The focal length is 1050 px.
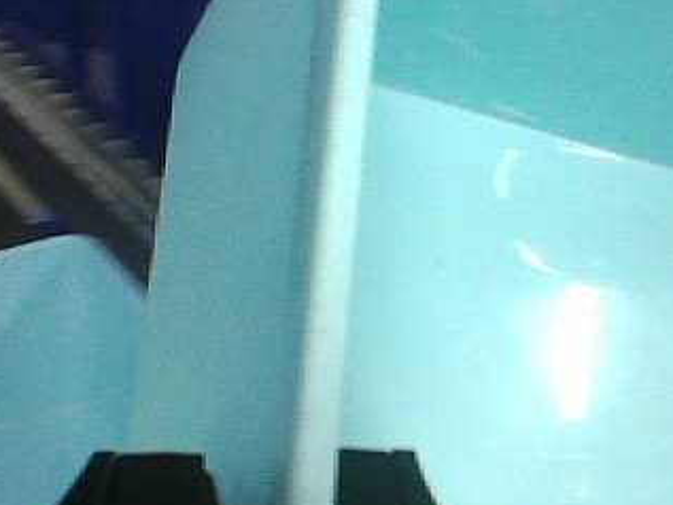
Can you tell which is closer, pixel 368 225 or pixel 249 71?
pixel 249 71

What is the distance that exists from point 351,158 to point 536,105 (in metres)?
0.119

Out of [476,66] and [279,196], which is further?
[476,66]

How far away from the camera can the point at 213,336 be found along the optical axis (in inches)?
5.27

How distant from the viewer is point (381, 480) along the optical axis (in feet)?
0.336

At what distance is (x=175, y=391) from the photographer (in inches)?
6.02

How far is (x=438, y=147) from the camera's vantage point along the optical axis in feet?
0.720

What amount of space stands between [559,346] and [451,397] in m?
0.030

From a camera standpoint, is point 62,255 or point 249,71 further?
point 62,255

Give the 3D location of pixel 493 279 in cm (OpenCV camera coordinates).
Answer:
(3.1, 0.5, 21.7)

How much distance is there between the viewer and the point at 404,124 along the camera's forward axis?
21.7 cm

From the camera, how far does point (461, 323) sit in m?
0.210

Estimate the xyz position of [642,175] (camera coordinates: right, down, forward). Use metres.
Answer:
(0.068, -0.018, 0.246)

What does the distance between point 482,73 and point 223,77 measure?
71 mm

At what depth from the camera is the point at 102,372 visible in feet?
1.414

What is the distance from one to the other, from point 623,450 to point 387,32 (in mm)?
97

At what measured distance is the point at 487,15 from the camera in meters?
0.194
